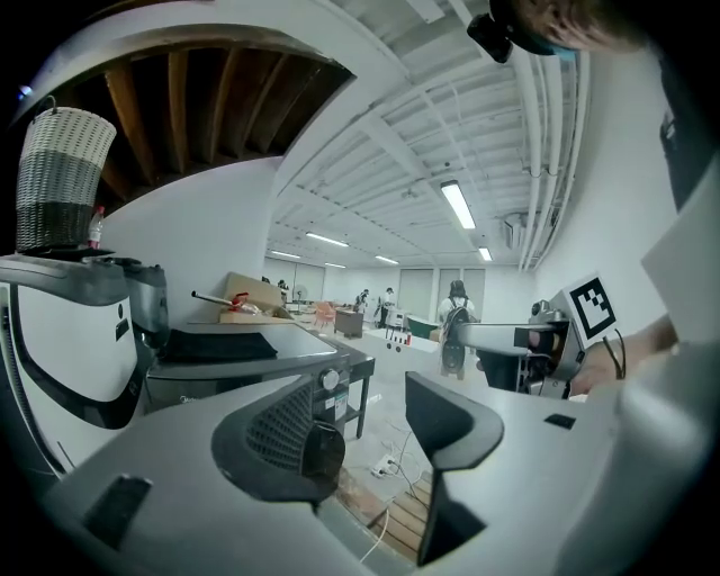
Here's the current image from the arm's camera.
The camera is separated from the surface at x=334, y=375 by 52 cm.
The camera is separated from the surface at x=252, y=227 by 157 cm.
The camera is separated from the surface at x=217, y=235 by 129 cm.
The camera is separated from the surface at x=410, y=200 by 252 cm.
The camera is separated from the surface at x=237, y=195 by 136 cm.
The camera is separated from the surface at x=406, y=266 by 589 cm.
